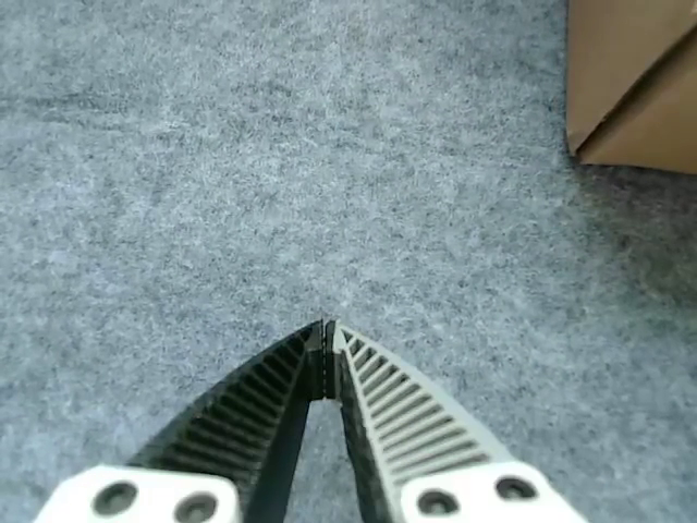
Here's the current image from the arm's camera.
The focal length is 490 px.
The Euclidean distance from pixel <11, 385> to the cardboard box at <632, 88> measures 18.1 cm.
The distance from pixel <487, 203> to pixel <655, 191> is 5.0 cm.
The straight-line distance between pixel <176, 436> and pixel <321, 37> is 13.1 cm.
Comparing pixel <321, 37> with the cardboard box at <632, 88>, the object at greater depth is pixel <321, 37>.
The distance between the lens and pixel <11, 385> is 14.1 cm.
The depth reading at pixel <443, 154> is 15.3 cm.
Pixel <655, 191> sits 14.8 cm from the camera.
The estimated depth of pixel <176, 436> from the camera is 8.8 cm.
